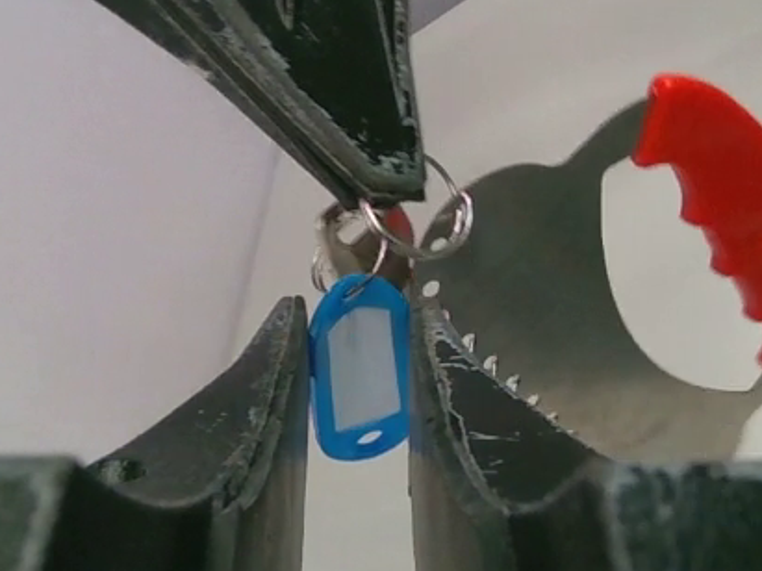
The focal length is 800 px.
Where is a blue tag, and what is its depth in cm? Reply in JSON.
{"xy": [362, 308], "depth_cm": 13.4}
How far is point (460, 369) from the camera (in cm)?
10.6
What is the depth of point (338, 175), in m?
0.144
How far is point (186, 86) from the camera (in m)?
0.968
